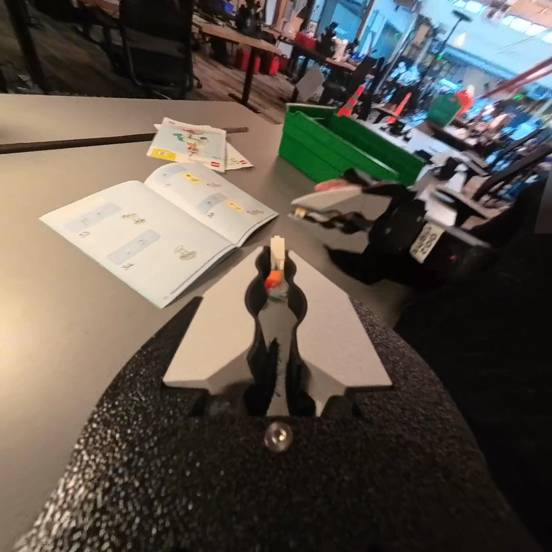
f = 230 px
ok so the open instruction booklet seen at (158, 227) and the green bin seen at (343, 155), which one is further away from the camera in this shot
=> green bin
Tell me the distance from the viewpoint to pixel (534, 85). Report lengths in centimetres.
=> 381.9
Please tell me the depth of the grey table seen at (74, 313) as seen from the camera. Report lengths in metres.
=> 0.199
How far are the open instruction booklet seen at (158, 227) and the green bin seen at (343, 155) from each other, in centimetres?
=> 37.2
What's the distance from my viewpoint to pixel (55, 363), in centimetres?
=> 17.4
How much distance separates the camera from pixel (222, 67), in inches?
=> 172.0
